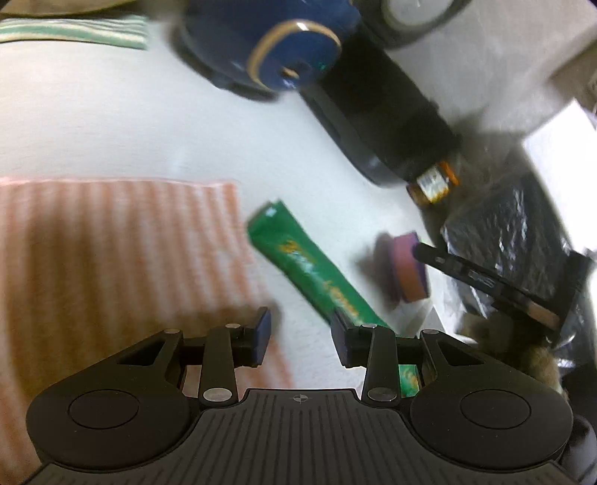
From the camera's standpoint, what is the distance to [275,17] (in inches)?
8.35

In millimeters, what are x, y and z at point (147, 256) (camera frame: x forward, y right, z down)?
(149, -90, 6)

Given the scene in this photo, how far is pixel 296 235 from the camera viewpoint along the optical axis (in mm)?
226

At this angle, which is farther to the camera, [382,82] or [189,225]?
[382,82]

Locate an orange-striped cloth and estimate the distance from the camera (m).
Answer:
(111, 254), 0.133 m

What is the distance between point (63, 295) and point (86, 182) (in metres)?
0.077

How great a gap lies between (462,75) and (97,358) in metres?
0.807

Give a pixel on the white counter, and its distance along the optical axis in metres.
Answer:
(111,123), 0.173 metres

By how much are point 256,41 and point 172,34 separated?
189 millimetres

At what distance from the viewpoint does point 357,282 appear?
29.4 centimetres

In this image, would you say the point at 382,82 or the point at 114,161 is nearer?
the point at 114,161

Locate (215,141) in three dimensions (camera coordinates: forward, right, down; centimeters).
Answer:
(24.8, -8.1, -10.0)

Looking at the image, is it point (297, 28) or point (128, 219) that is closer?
point (128, 219)

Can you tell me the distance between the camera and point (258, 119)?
321mm

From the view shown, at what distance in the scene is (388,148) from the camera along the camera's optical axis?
0.399 metres

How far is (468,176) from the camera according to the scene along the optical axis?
1.953ft

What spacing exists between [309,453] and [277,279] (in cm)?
17.8

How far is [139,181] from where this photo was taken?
168 mm

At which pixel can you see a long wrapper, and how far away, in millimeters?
(313,269), 221 millimeters

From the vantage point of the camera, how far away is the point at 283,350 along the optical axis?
190 millimetres
